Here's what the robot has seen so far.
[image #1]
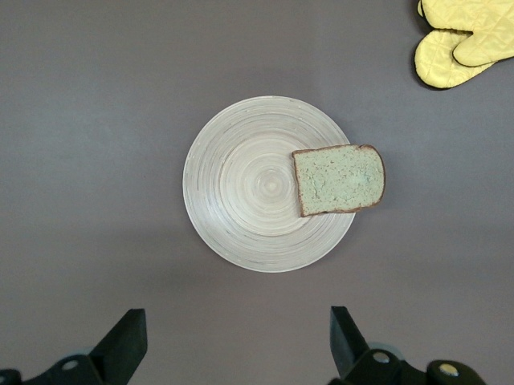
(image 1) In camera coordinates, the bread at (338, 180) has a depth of 20.0in.
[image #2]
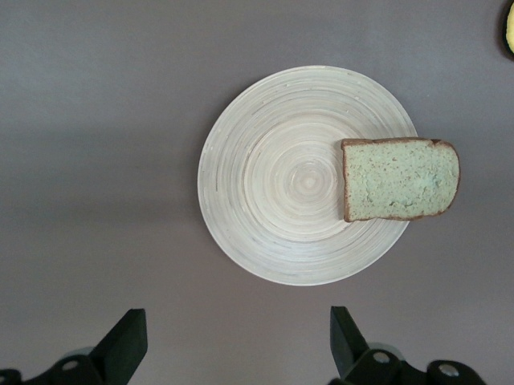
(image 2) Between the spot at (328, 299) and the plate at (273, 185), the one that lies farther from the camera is the spot at (328, 299).
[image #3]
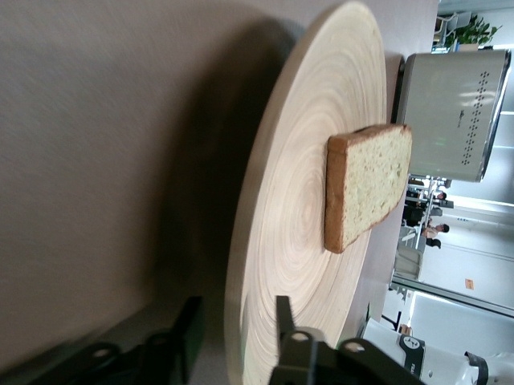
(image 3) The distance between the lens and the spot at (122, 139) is 4.4in.
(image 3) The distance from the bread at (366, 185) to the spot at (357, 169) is 1.2in.
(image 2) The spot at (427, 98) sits 16.8in from the camera.
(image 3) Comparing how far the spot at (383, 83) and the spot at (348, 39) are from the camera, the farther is the spot at (383, 83).
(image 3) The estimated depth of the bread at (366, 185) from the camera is 11.4in.
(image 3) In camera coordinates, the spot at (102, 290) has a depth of 4.5in.
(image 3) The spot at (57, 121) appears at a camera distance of 3.6in.
